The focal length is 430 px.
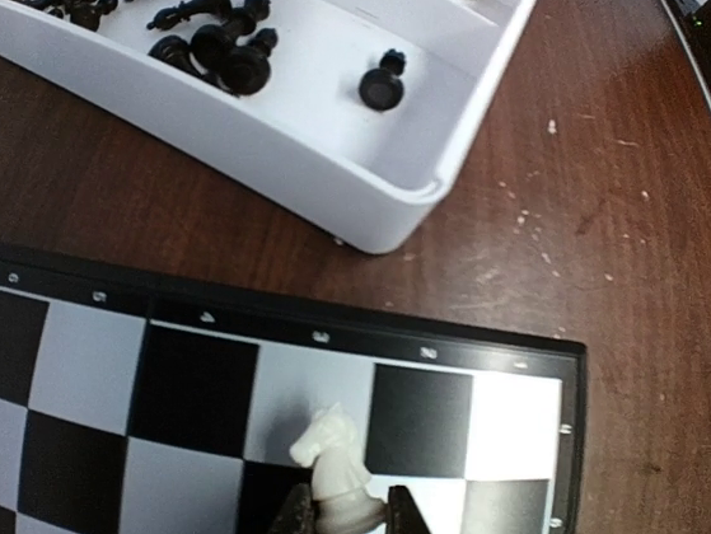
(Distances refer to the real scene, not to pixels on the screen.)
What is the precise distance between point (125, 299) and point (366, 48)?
14.0cm

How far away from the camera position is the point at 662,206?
19.0cm

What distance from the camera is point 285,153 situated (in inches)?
4.43

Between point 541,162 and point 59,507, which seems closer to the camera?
point 59,507

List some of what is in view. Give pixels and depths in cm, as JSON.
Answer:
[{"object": "white knight", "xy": [341, 476], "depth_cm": 8.7}]

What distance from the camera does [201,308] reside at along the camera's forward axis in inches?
4.40

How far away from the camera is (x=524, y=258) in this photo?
15.8 centimetres

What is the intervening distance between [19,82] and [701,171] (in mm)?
383

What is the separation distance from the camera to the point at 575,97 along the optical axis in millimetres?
199

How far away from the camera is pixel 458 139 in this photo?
0.379ft

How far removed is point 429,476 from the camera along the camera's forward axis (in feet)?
0.359

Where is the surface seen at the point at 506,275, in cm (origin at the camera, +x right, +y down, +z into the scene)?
(5.7, 0.3, 15.4)

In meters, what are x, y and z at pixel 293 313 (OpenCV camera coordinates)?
(-0.017, 0.013, 0.117)

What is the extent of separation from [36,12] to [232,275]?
123 mm

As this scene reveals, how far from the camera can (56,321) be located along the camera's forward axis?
10.1 cm

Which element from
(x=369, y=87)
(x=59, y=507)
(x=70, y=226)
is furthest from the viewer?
(x=369, y=87)

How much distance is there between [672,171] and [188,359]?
265mm

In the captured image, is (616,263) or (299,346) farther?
(616,263)
